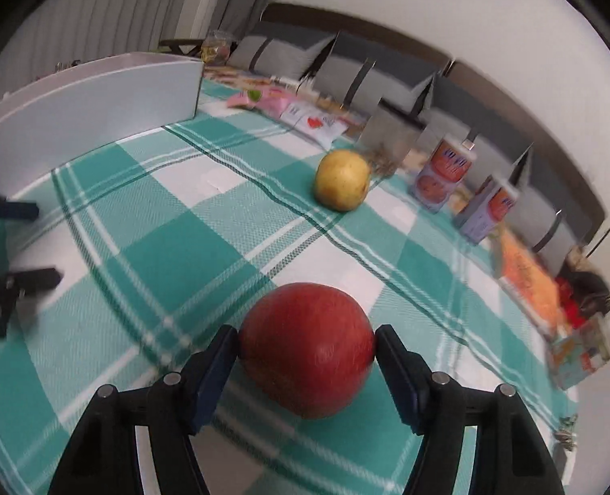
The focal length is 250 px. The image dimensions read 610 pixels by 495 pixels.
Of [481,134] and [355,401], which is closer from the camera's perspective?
[355,401]

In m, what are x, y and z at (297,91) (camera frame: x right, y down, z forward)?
(-0.033, -0.743, 1.011)

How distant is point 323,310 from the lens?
3.64 inches

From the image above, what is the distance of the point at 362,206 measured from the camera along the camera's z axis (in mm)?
293

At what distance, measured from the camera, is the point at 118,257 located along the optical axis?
0.474ft

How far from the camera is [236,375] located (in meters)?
0.12

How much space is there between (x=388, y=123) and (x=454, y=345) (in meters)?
0.32

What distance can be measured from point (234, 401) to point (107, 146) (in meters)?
0.33

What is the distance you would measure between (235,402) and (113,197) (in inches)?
8.05

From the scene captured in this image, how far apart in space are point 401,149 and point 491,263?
0.25 metres

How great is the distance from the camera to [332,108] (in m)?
0.96

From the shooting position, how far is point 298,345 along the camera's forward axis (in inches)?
3.42

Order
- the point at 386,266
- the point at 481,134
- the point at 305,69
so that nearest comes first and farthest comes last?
the point at 386,266 → the point at 481,134 → the point at 305,69

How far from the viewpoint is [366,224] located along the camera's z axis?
0.27 metres

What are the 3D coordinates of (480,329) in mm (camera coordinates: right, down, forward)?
(200, 89, 219)

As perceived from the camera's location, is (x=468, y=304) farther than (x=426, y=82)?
No

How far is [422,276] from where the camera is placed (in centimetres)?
24.2
